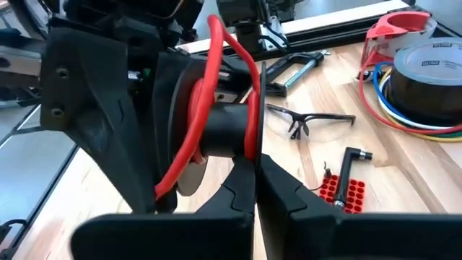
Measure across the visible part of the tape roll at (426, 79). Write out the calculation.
Actual span ~ 12.1 cm
Edge pixels: (424, 40), (424, 123)
Span in the image = 123 - 40 = 83 px
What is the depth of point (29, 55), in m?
0.107
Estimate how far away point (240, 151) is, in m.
0.110
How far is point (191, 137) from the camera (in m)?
0.088
